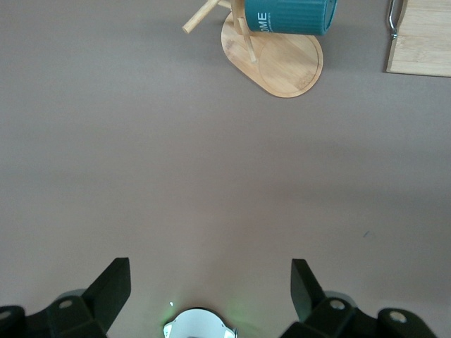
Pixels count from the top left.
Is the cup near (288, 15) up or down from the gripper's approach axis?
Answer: Up
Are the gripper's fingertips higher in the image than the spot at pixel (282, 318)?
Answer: Yes
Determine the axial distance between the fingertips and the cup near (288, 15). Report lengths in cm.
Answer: 17.9 cm
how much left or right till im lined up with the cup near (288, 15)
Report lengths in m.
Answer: Right by 0.082 m
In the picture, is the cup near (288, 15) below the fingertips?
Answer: No
